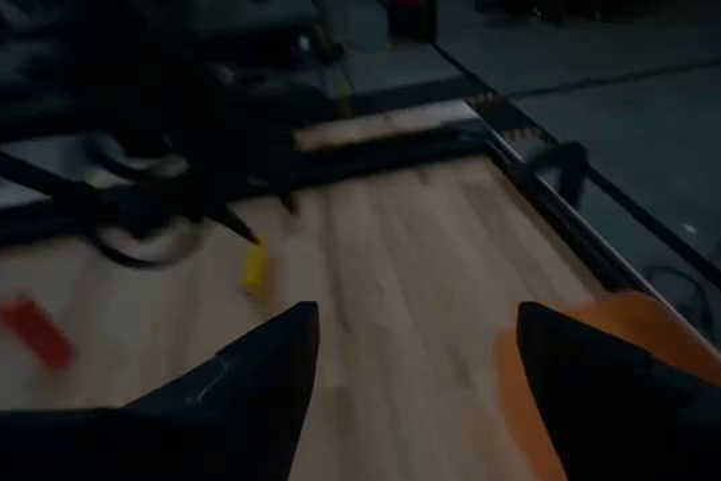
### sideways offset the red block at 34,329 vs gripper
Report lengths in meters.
0.299 m left.

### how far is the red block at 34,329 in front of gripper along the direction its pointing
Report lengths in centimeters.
21.5 cm.

